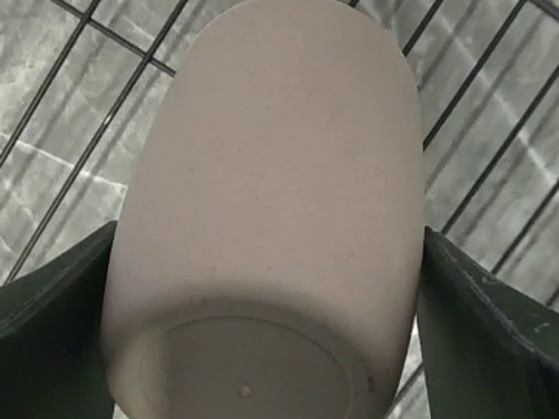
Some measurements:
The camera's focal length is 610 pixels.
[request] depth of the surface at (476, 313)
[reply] Depth: 3.7 inches.
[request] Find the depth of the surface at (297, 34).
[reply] 5.7 inches from the camera.
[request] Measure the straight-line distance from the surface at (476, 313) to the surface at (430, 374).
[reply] Just about 1.4 inches.
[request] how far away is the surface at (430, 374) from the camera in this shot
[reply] Approximately 4.9 inches.
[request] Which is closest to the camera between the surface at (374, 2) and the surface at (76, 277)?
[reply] The surface at (76, 277) is nearer the lens.
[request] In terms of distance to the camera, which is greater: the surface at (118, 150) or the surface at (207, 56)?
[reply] I think the surface at (118, 150).
